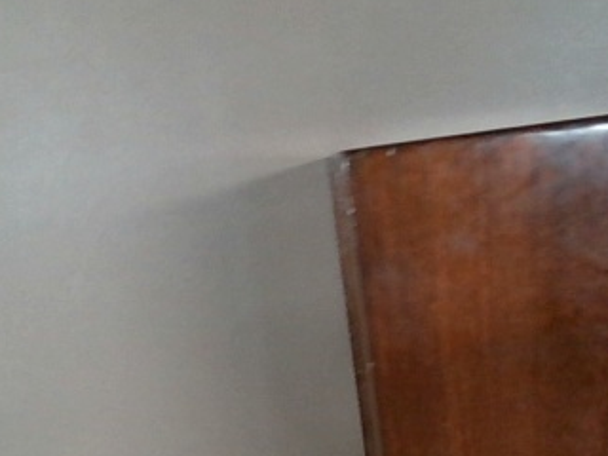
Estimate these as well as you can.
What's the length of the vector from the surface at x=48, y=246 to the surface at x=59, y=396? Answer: Roughly 12.6 cm in a straight line.
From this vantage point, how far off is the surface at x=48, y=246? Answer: Roughly 59.7 cm from the viewpoint.
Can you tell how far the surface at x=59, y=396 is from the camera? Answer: The depth is 60.6 cm.
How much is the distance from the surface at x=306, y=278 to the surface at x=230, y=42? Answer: roughly 19.4 cm
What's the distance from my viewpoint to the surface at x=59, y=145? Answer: The depth is 59.2 cm.
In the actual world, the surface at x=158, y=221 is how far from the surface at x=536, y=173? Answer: Around 32.0 cm.
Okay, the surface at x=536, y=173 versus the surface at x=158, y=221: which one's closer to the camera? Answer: Should be the surface at x=536, y=173.
